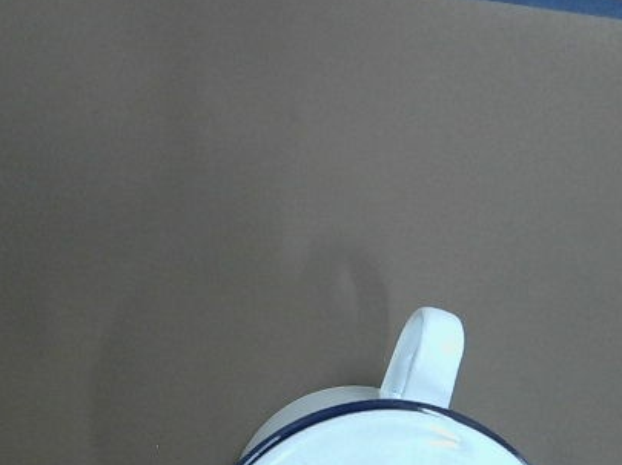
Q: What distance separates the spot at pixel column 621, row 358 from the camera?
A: 29.3 centimetres
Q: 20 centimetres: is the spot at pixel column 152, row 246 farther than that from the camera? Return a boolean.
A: True
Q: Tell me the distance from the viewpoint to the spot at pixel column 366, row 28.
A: 30.4 centimetres
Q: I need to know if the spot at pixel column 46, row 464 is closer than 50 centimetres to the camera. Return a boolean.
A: True
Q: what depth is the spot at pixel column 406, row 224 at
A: 29.6 centimetres
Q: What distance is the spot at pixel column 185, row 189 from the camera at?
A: 29.5 centimetres
